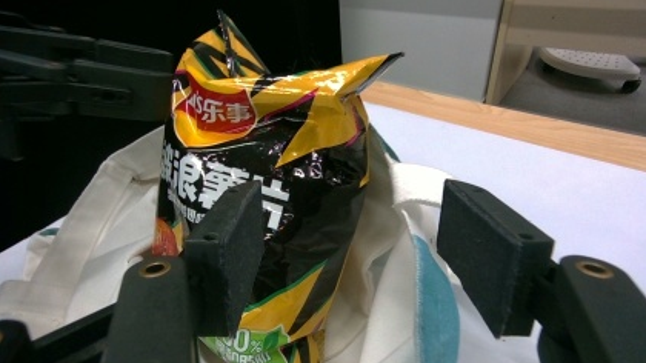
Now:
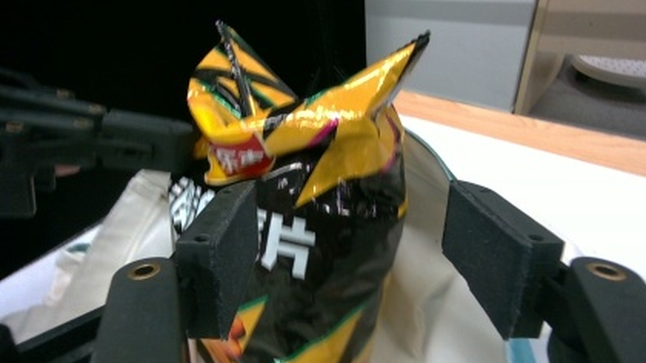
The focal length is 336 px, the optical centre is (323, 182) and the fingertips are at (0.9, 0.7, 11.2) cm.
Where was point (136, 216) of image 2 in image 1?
[107, 197]
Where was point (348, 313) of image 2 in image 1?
[312, 268]
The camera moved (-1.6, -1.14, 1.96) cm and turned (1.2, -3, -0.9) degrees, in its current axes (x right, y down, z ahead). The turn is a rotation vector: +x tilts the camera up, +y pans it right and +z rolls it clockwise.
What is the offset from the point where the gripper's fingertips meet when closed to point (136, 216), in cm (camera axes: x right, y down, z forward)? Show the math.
Same point in image 1: (107, 197)
Lens distortion: small
With the camera's turn undone = (107, 197) rotated by (-1.2, 3, 0.9) degrees = (131, 200)
Parallax in y = 200 - 216 = -16 px
Pixels from centre = 200 - 182 = 18 px
Depth = (focal length · move down - pixels from centre · move ahead) / parallax = (336 · (-1.14) - 18 · 1.96) / (-16) = (-383.04 - 35.28) / (-16) = -418.32 / (-16) = 26.1 cm
Right of the camera ≈ -14.7 cm
Down from the camera ≈ 2.6 cm
From the fingertips = (right, down, depth) - fingertips = (-14.7, 2.6, 26.1) - (0.9, 0.7, 11.2) = (-15.6, 1.9, 14.9) cm
Would closing now pinch that exact spot? no
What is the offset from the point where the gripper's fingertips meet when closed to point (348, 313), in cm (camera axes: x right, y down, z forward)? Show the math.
Same point in image 1: (312, 268)
Lens distortion: small
With the camera's turn undone = (312, 268) rotated by (-1.2, 3, 0.9) degrees = (328, 275)
Parallax in y = 275 - 313 = -38 px
Pixels from centre = 275 - 182 = 93 px
Depth = (focal length · move down - pixels from centre · move ahead) / parallax = (336 · (-1.14) - 93 · 1.96) / (-38) = (-383.04 - 182.28) / (-38) = -565.32 / (-38) = 14.9 cm
Right of the camera = (x - centre x) · depth / focal length = (348 - 323) · 14.9 / 336 = 1.1 cm
Down from the camera = (y - centre y) · depth / focal length = (313 - 182) · 14.9 / 336 = 5.8 cm
From the fingertips = (right, down, depth) - fingertips = (1.1, 5.8, 14.9) - (0.9, 0.7, 11.2) = (0.2, 5.1, 3.7) cm
Would closing now pinch that exact spot? no
